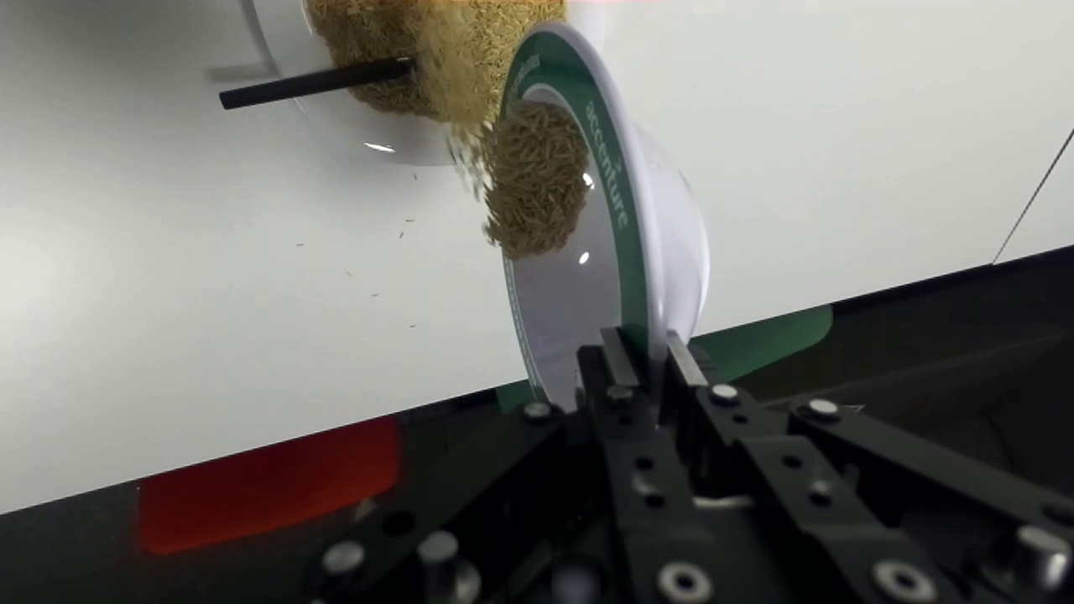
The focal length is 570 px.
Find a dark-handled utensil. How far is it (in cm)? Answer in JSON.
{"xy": [382, 70], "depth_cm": 38.8}
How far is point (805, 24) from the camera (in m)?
0.437
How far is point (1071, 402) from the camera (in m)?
1.667
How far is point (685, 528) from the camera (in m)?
0.081
